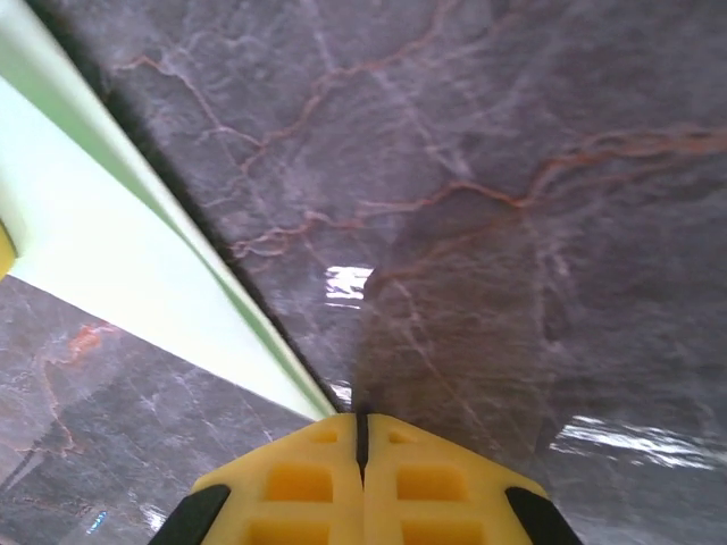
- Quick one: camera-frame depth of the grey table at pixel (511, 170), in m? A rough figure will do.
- 0.06 m
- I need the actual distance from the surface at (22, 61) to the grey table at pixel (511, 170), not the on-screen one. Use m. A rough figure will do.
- 0.09 m
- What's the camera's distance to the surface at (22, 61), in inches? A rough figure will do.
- 3 in
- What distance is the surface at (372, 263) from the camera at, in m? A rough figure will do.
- 0.07 m
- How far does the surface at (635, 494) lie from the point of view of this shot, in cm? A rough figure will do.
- 7 cm
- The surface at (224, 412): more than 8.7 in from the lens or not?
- no
